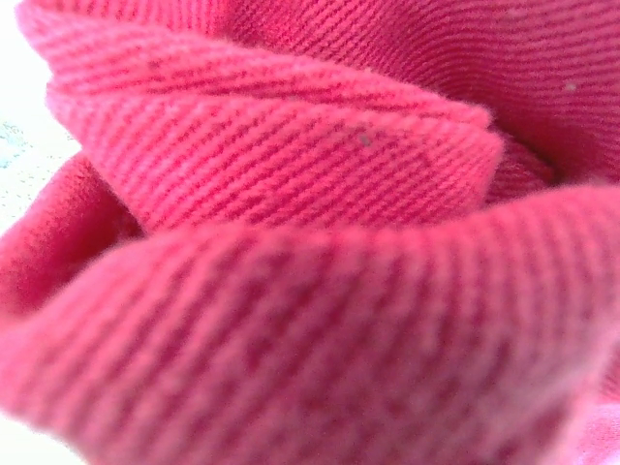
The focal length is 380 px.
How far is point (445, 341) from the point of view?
4.7 cm

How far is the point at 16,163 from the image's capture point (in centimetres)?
9.0

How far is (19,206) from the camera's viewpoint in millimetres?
96

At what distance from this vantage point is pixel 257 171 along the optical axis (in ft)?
0.168

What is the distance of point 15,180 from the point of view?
0.093 m
